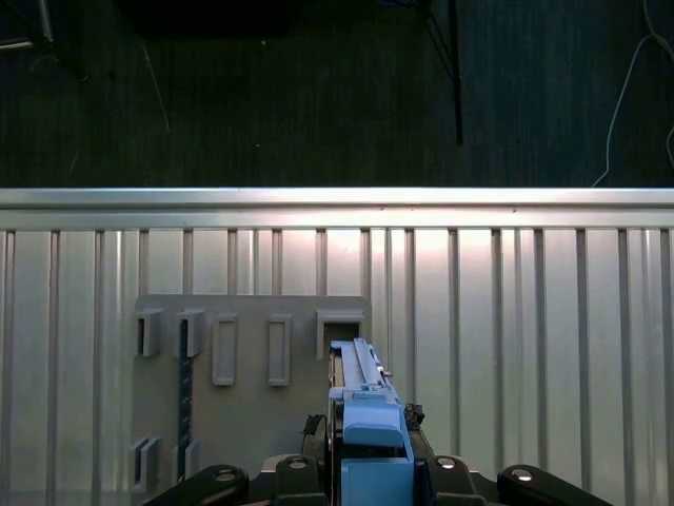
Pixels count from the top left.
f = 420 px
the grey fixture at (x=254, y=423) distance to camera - 0.357 m
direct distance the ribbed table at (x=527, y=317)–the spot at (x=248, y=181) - 0.965 m
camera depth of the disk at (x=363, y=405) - 0.131 m
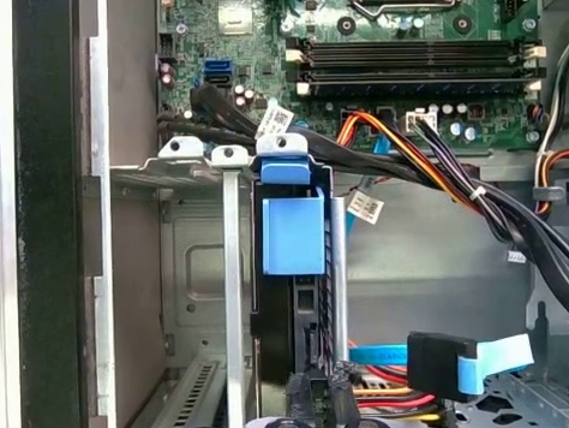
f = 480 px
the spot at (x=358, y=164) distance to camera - 0.242 m
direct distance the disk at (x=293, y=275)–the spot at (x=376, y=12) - 0.210 m
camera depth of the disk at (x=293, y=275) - 0.166 m
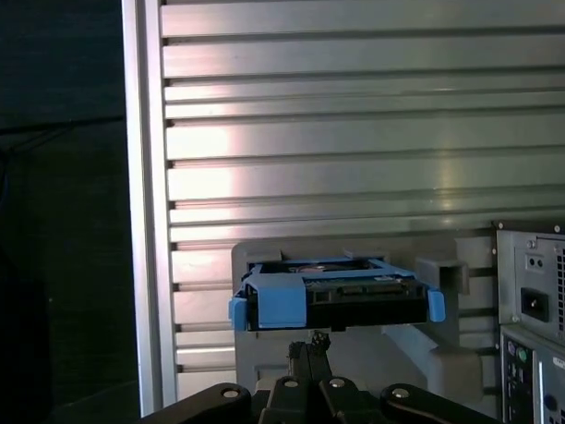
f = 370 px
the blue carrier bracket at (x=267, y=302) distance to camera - 0.196 m
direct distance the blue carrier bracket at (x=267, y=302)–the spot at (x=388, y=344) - 0.206 m
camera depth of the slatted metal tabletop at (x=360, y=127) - 0.357 m
